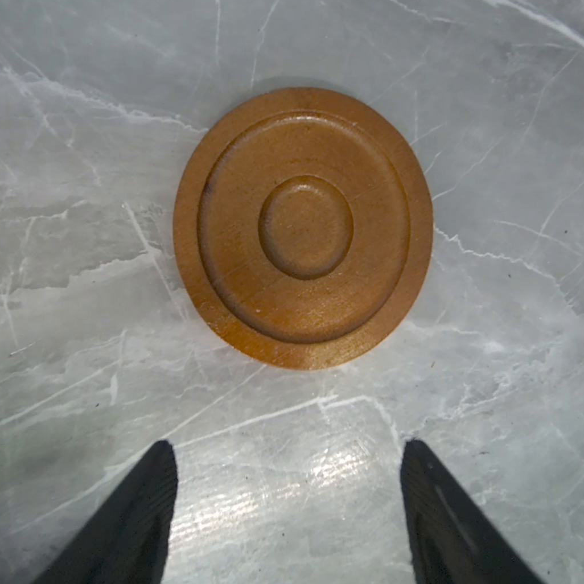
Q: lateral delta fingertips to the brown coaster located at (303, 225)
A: 0.8 cm to the right
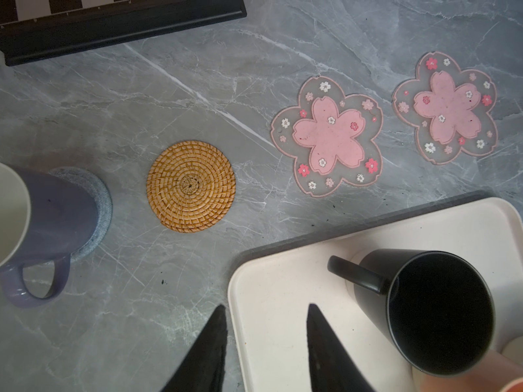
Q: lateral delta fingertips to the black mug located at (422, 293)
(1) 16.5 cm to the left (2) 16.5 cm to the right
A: (2)
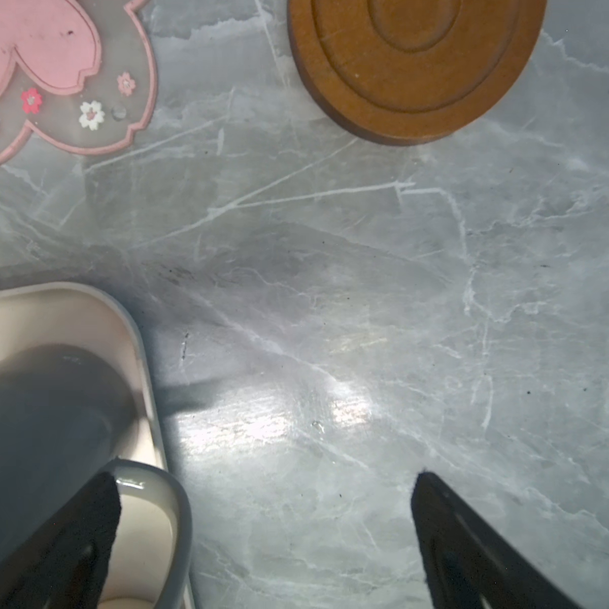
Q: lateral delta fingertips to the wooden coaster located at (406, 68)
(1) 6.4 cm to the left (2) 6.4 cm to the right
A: (2)
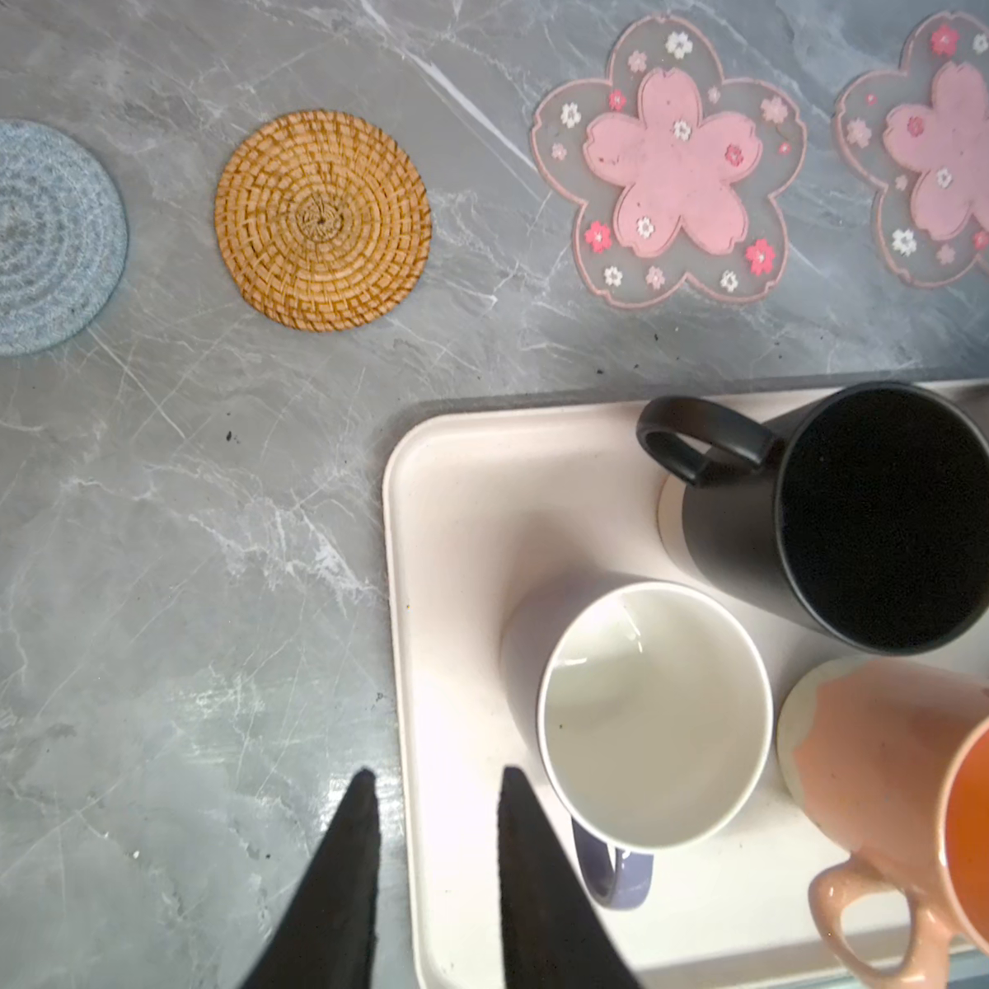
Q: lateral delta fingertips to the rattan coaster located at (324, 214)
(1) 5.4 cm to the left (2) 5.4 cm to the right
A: (1)
